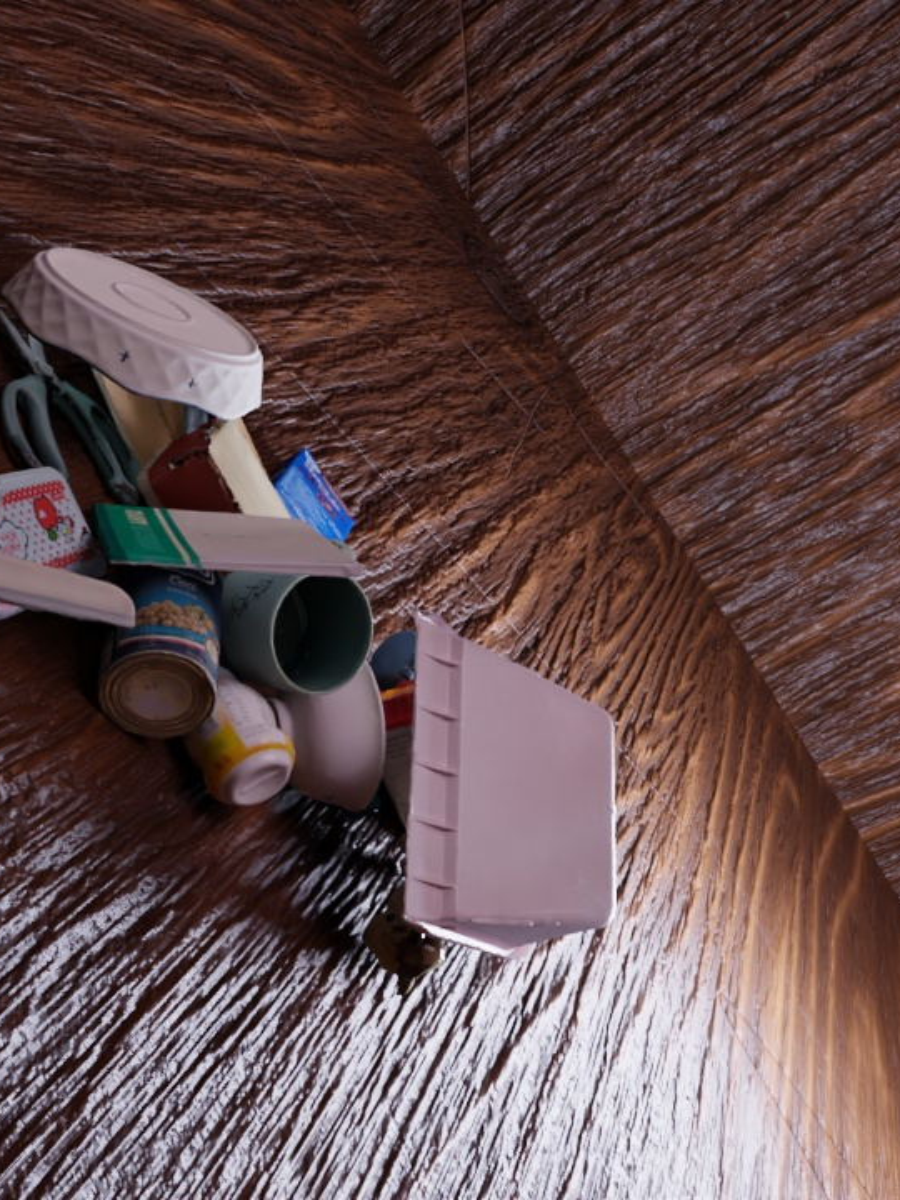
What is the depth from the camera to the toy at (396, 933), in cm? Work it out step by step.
Edge pixels: (384, 900), (434, 968)
Physical size parallel to the image plane ≈ 6.2 cm
Size in the image = sqrt((434 - 384)^2 + (968 - 900)^2) = 84 px
Focal length ≈ 1530 px
Depth = focal length * physical size / size in the image = 1530 * 6.2 / 84 = 112.9 cm
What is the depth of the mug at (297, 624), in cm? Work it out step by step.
Edge pixels: (222, 630), (372, 630)
Physical size parallel to the image plane ≈ 10.3 cm
Size in the image = 372 - 222 = 150 px
Depth = focal length * physical size / size in the image = 1530 * 10.3 / 150 = 105.1 cm
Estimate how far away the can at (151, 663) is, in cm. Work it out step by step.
Edge pixels: (160, 568), (160, 739)
Physical size parallel to the image plane ≈ 10.9 cm
Size in the image = 739 - 568 = 171 px
Depth = focal length * physical size / size in the image = 1530 * 10.9 / 171 = 97.5 cm
